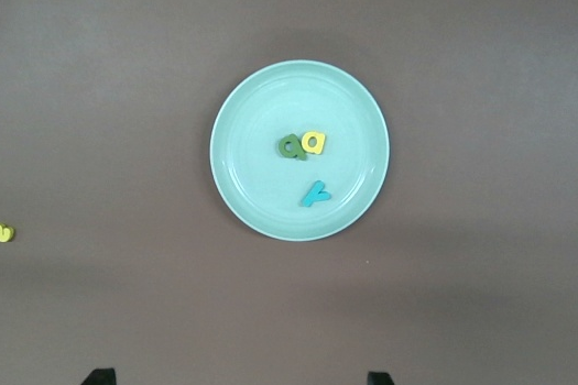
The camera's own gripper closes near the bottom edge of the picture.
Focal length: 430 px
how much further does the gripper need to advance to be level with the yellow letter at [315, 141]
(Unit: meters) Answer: 0.334
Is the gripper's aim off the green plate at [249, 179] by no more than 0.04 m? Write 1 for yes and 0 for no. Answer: 0
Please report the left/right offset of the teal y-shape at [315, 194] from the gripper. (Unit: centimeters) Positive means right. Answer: 6.2
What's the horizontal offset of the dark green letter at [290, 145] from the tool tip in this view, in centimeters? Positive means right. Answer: 3.3
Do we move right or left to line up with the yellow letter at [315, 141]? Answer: right
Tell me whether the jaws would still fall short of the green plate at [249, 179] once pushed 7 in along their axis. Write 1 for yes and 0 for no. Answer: 1
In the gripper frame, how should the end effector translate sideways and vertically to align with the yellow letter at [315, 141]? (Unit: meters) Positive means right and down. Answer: 0.061, -0.118
